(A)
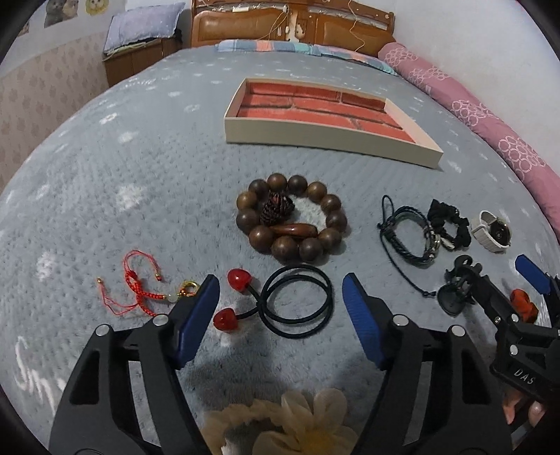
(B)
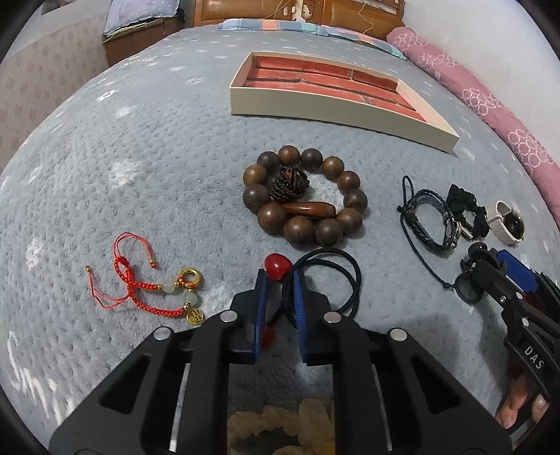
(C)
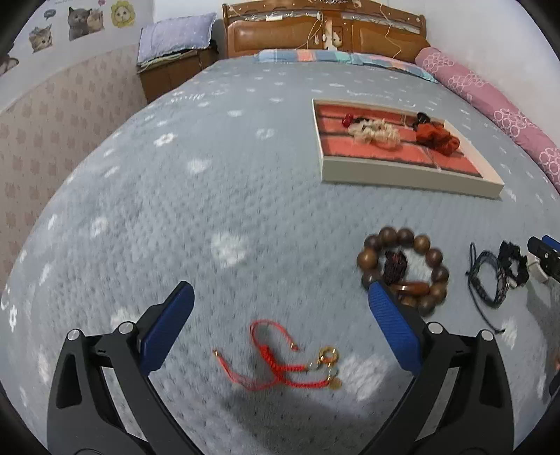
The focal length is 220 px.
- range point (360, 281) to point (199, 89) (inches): 32.5
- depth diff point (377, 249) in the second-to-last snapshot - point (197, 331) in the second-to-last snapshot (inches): 3.1
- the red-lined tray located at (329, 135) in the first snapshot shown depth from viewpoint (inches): 10.1
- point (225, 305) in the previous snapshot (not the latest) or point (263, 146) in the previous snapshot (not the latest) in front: point (225, 305) in the previous snapshot (not the latest)
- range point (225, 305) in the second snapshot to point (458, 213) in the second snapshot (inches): 9.0
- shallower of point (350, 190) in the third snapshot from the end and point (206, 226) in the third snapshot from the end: point (206, 226) in the third snapshot from the end
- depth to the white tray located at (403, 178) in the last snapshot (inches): 9.4
